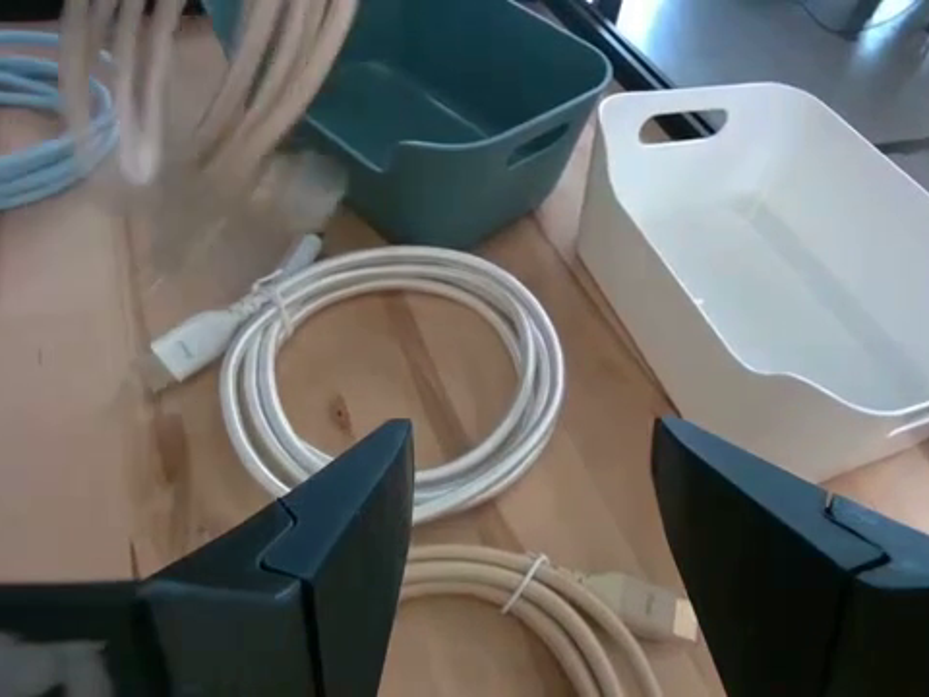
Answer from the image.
1. Could you tell me the side and height adjustment to line the gripper up with the tan coil at (550, 589) (meters)?
Correction is 0.011 metres right and 0.104 metres down.
2. Approach-axis distance from fingertips to the white coil at (397, 378), please. [meters]
Around 0.168 metres forward.
3. what's the forward distance to the tan coil at (550, 589) from the fingertips along the gripper's axis
[meters]
0.085 metres in the pointing direction.
4. Left or right of the claw is the white coil at (397, 378)?
Looks like left.
